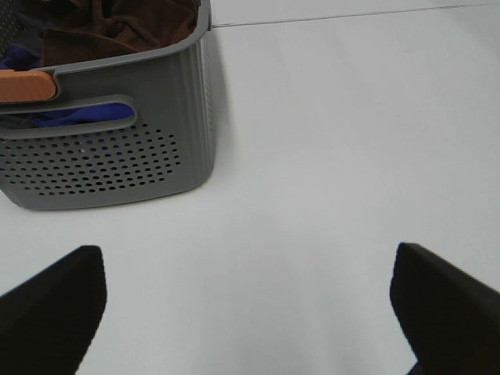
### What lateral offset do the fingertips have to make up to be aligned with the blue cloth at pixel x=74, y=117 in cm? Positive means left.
+14.6

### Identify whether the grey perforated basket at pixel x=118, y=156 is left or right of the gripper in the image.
left

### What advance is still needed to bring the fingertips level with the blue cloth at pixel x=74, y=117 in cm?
22.9

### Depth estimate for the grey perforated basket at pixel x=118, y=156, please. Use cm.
37.2

